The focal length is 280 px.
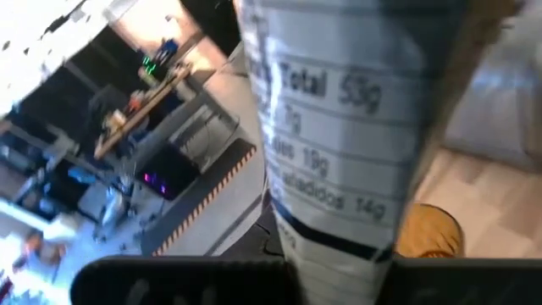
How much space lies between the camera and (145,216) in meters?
3.327

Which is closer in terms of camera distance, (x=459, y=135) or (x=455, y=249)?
(x=455, y=249)

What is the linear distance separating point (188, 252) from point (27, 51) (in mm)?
3198

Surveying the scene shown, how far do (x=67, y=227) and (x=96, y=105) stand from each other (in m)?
2.087

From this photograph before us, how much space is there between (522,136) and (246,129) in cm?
296.6

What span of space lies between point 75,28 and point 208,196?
283.6cm

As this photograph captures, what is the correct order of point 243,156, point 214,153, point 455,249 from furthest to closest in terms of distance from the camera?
point 214,153
point 243,156
point 455,249

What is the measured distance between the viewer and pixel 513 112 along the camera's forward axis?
0.342 meters

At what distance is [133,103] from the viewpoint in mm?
3214

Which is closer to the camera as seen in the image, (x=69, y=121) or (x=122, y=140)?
(x=122, y=140)

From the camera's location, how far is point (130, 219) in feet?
11.497

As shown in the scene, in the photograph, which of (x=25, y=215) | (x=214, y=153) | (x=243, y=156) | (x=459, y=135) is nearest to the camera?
(x=459, y=135)

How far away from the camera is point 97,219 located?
384.6 centimetres

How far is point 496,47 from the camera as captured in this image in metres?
0.336

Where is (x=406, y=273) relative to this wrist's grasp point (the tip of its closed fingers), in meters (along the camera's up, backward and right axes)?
(0.003, 0.073, 0.008)

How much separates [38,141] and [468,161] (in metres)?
4.415

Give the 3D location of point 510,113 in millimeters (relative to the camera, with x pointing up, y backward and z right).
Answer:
(54, -347, 304)

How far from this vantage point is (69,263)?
3.672m

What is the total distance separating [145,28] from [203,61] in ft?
3.006

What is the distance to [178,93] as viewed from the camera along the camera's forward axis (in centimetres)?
342.5

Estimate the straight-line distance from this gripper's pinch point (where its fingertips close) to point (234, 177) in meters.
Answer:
2.648

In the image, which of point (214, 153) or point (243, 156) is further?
point (214, 153)

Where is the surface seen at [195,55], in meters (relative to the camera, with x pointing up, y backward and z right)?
(1.548, -4.250, -1.205)

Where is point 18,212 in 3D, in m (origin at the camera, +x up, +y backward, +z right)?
(-0.782, -3.722, -3.488)

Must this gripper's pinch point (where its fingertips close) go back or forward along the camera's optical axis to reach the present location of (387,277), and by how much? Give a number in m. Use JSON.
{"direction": "back", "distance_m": 0.070}

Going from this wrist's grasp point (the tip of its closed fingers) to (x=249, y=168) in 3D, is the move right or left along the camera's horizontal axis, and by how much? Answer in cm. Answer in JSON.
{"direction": "left", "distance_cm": 23.4}

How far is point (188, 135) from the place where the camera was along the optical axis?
3.517 meters
